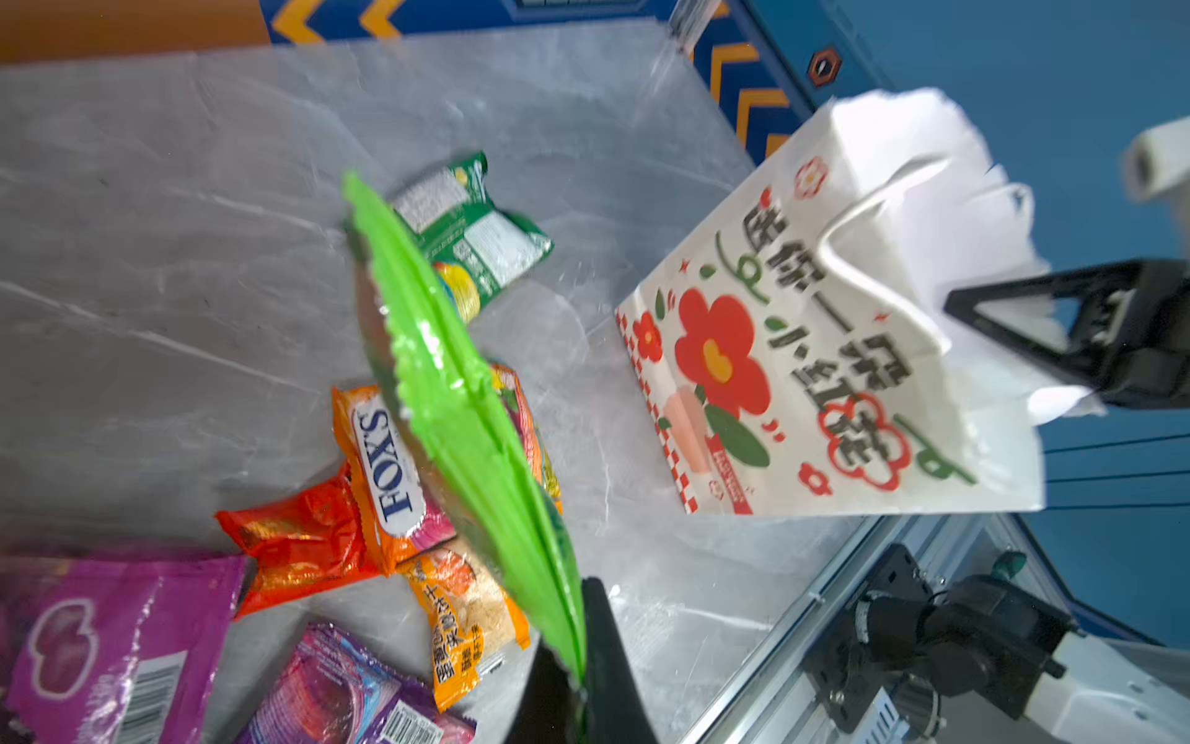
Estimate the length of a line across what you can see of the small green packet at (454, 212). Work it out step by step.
Physical span: about 12.0 cm
Edge pixels: (425, 174), (509, 283)
Span in pixels = sqrt((509 - 425)^2 + (283 - 174)^2) = 138 px
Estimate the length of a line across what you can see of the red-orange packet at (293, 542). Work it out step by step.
Physical span: about 6.2 cm
Edge pixels: (281, 502), (309, 595)
Span in pixels = sqrt((309 - 281)^2 + (595 - 502)^2) = 97 px
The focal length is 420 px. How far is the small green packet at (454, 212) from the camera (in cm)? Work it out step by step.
Distance from the camera = focal length * physical span / span in pixels = 420 * 12.0 / 138 = 36.5 cm
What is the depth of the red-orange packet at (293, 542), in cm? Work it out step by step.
Distance from the camera = focal length * physical span / span in pixels = 420 * 6.2 / 97 = 26.8 cm
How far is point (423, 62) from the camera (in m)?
0.466
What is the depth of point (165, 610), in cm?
22.0
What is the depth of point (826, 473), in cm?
25.4
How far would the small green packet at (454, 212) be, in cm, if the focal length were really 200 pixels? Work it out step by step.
Distance from the camera = focal length * physical span / span in pixels = 200 * 12.0 / 138 = 17.4 cm
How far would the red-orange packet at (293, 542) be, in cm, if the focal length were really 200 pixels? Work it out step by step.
Distance from the camera = focal length * physical span / span in pixels = 200 * 6.2 / 97 = 12.8 cm
